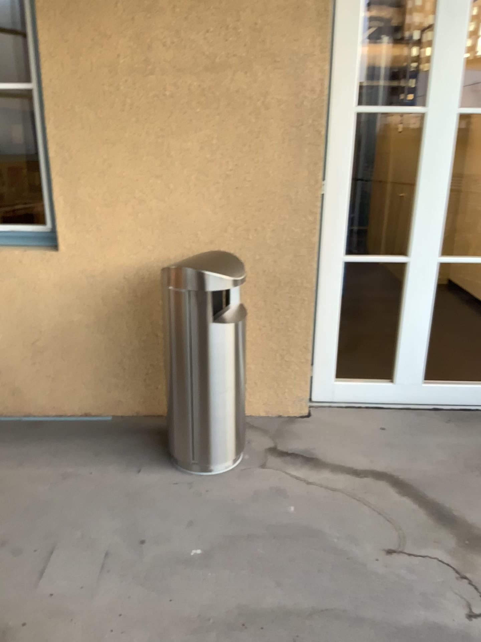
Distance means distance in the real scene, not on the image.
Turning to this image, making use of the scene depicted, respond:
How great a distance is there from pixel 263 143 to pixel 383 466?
1738mm

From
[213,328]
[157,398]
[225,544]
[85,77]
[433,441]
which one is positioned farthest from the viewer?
[157,398]

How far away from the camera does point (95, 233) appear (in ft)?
9.42

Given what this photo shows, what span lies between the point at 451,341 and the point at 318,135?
2.32 m

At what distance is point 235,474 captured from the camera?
8.65ft

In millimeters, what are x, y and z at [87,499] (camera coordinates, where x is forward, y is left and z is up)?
(2457, 694, -846)

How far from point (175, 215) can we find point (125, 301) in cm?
56

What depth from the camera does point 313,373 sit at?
3.29 m

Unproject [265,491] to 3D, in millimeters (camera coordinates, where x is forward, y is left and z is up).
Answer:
(2504, -121, -827)

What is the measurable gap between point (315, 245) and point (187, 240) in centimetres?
71

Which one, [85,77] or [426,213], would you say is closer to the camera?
[85,77]

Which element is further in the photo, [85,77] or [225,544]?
[85,77]

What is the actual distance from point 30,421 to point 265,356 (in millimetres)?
1445

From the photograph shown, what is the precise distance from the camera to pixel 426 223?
2.94 m

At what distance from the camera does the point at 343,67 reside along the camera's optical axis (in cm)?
272

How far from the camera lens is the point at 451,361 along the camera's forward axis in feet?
12.9

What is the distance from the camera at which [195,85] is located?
8.63ft

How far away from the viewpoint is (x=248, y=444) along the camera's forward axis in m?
2.92

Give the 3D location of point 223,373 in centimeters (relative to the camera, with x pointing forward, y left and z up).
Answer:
(253, 8, -28)

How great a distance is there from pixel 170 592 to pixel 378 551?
0.83 meters

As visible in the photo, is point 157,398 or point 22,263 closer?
point 22,263

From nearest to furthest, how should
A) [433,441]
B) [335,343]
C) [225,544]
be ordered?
1. [225,544]
2. [433,441]
3. [335,343]

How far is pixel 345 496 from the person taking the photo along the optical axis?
8.11 feet
